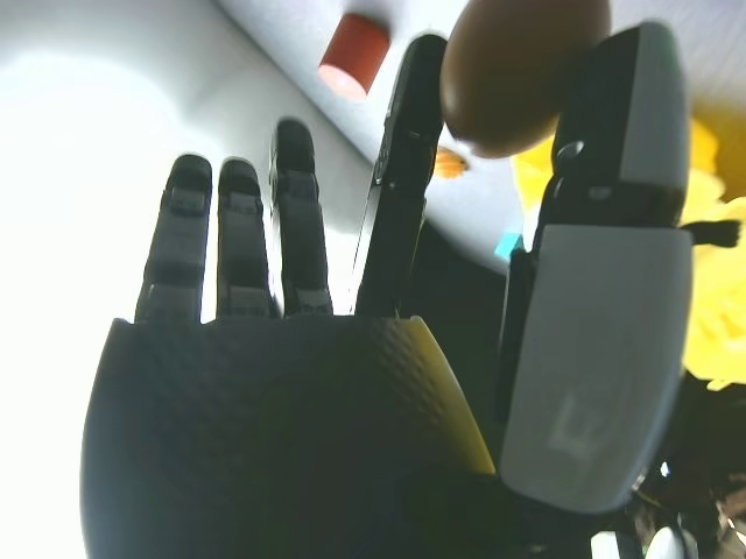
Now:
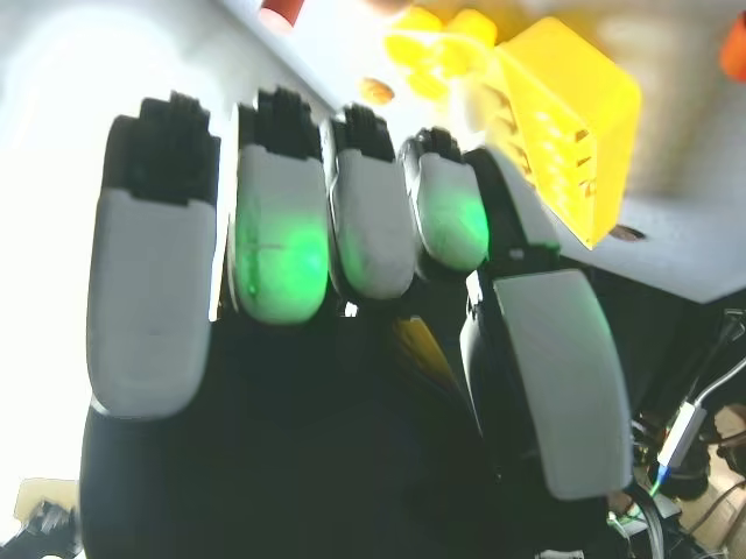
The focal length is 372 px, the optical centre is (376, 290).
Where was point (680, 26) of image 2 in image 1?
out of view
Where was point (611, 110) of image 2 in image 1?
out of view
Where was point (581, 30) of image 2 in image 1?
out of view
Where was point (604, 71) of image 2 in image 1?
out of view
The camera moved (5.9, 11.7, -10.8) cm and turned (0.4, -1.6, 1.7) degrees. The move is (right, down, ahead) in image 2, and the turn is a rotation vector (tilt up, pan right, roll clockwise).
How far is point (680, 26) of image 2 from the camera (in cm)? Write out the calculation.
Same point in image 1: out of view, so can't triangulate
Depth ≈ 18.1 cm
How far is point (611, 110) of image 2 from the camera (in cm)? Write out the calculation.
Same point in image 1: out of view, so can't triangulate
Depth ≈ 20.7 cm
